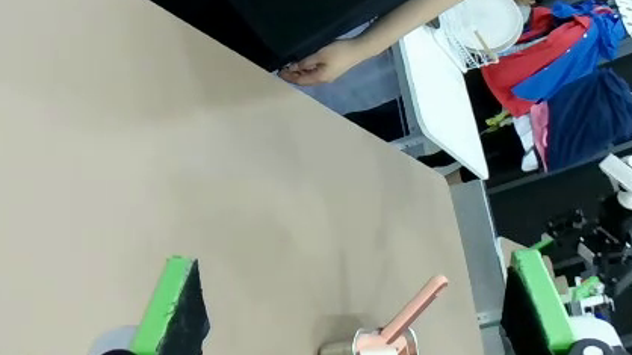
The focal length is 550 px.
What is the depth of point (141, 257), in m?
0.443
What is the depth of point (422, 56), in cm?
152.2
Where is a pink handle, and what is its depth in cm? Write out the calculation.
Position in the image: (413, 310)
Endpoints: (384, 339), (445, 276)
Size in the image = √((445 - 384)² + (339 - 276)²) = 88 px
True size ≈ 10.9 cm
Distance from the camera = focal length · true size / size in the image = 550 · 10.9 / 88 = 68.1 cm
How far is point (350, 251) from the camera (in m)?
0.764
